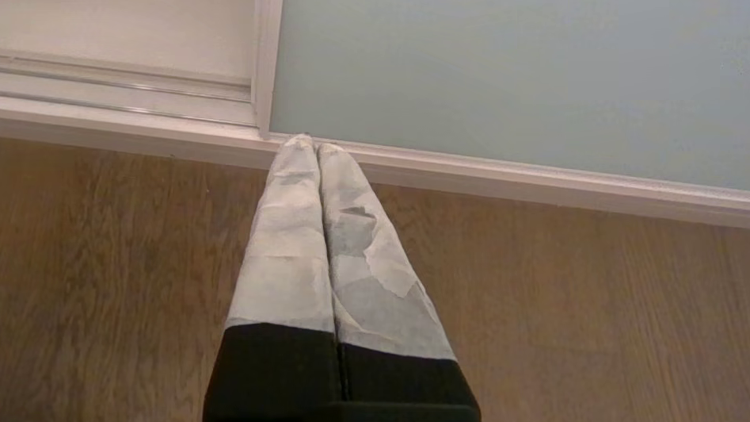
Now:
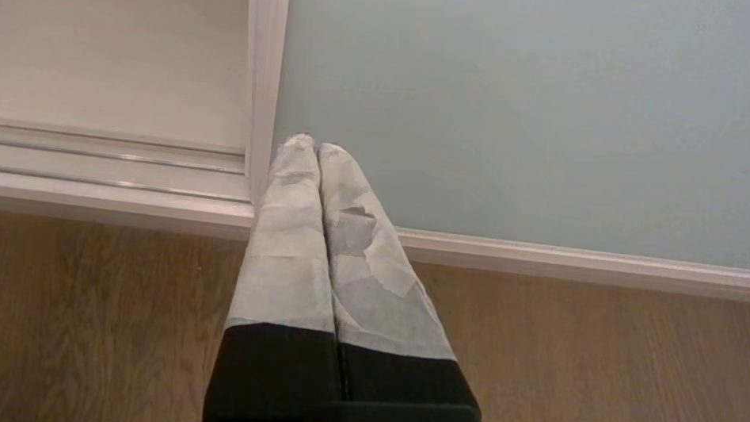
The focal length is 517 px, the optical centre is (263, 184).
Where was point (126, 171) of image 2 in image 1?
[141, 99]
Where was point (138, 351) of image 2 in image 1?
[152, 262]
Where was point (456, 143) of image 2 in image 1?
[444, 44]
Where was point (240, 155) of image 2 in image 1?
[246, 86]
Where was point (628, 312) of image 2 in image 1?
[608, 234]
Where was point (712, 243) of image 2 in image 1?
[682, 159]
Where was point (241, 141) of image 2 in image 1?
[247, 71]
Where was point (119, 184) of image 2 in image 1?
[135, 110]
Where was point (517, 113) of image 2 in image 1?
[497, 8]
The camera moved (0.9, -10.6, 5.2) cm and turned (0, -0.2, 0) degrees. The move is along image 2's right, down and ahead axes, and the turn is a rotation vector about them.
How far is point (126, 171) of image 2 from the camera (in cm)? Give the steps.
In image 1: (141, 99)
Lens distortion: small
Without the rotation = (141, 99) rotated by (0, 0.2, 0) degrees = (143, 99)
Shift in y = 99 - 171 = -72 px
Pixels from centre = 99 - 184 = -85 px
Depth = (focal length × move down - pixels from centre × move ahead) / shift = (517 × (-10.6) - (-85) × 5.2) / (-72) = (-5480.2 - (-442)) / (-72) = -5038.2 / (-72) = 70.0 cm
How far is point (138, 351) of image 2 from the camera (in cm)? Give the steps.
In image 1: (152, 262)
Lens distortion: small
Without the rotation = (152, 262) rotated by (0, 0.2, 0) degrees = (154, 262)
Shift in y = 262 - 351 = -89 px
Pixels from centre = 262 - 184 = 78 px
Depth = (focal length × move down - pixels from centre × move ahead) / shift = (517 × (-10.6) - 78 × 5.2) / (-89) = (-5480.2 - 405.6) / (-89) = -5885.8 / (-89) = 66.1 cm
